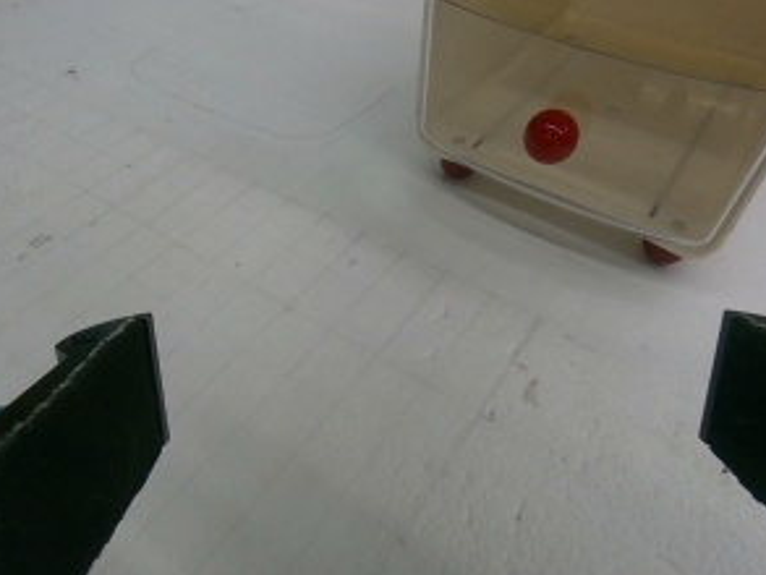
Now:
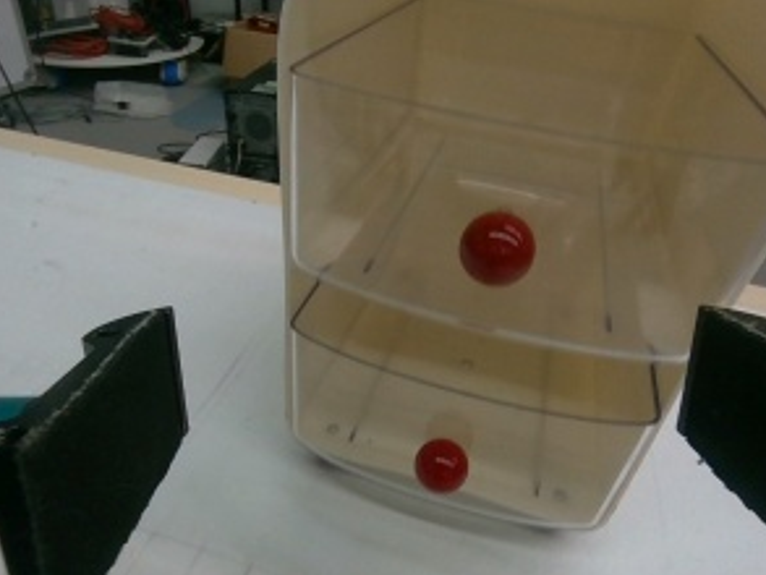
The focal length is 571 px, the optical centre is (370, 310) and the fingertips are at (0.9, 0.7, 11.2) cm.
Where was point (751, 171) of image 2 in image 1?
out of view
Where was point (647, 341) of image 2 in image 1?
out of view
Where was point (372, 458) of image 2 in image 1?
[491, 163]
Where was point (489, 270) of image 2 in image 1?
out of view
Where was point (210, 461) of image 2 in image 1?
[346, 159]
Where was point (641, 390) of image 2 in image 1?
out of view
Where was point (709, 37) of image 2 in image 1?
out of view
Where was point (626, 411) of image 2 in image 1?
out of view
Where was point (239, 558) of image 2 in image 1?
[355, 226]
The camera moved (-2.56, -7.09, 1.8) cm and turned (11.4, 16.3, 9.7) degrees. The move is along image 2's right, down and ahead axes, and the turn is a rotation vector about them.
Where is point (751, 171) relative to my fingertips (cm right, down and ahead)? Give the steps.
Same point in image 1: out of view, so can't triangulate
Depth by eye: about 13.3 cm
Right of the camera = (x - centre x) * depth / focal length = (751 - 370) * 13.3 / 571 = 8.9 cm
Down from the camera = (y - centre y) * depth / focal length = (171 - 310) * 13.3 / 571 = -3.2 cm
From the fingertips = (right, down, depth) - fingertips = (8.9, -3.2, 13.3) - (0.9, 0.7, 11.2) = (8.0, -3.9, 2.1) cm
Between the fingers? no
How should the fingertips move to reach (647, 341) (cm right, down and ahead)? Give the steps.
Same point in image 1: out of view, so can't triangulate
Depth by eye: about 15.5 cm
Right of the camera = (x - centre x) * depth / focal length = (647 - 370) * 15.5 / 571 = 7.5 cm
Down from the camera = (y - centre y) * depth / focal length = (341 - 310) * 15.5 / 571 = 0.8 cm
From the fingertips = (right, down, depth) - fingertips = (7.5, 0.8, 15.5) - (0.9, 0.7, 11.2) = (6.6, 0.1, 4.3) cm
Between the fingers? no
